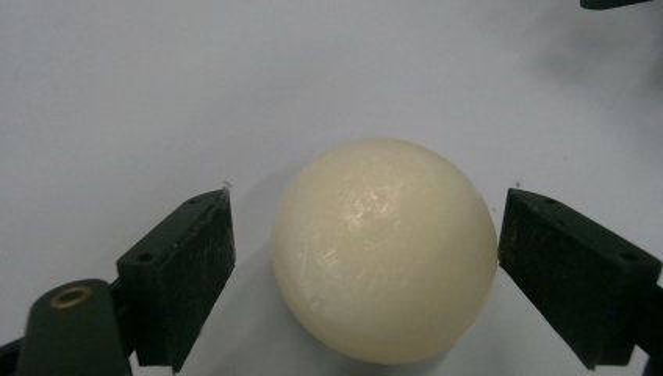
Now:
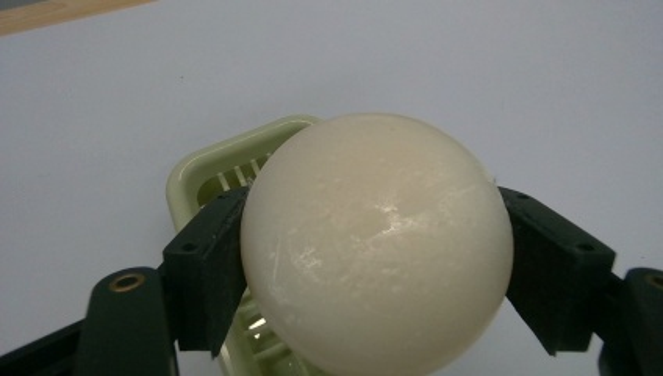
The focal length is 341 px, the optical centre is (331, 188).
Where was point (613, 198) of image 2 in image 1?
[145, 163]
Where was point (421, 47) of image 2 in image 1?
out of view
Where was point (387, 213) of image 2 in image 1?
moved
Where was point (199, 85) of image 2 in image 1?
out of view
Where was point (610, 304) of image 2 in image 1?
on the gripper
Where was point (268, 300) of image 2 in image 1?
moved
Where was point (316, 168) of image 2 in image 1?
moved
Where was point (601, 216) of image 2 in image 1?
[119, 196]
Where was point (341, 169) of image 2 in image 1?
moved
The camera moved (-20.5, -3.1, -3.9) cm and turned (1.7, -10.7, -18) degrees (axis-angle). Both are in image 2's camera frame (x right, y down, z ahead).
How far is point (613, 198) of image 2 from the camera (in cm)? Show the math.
In image 1: (145, 163)
Lens distortion: small
Without the rotation = (145, 163) rotated by (-1.7, 10.7, 18) degrees = (234, 132)
Shift in x = 234 - 613 = -379 px
Pixels from centre = 234 - 331 = -97 px
Depth = (focal length * move right - pixels from centre * move ahead) / shift = (341 * (-20.5) - (-97) * (-3.9)) / (-379) = (-6990.5 - 378.3) / (-379) = -7368.8 / (-379) = 19.4 cm
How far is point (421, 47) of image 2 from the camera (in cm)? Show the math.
In image 1: out of view, so can't triangulate
Estimated depth ≈ 24.6 cm
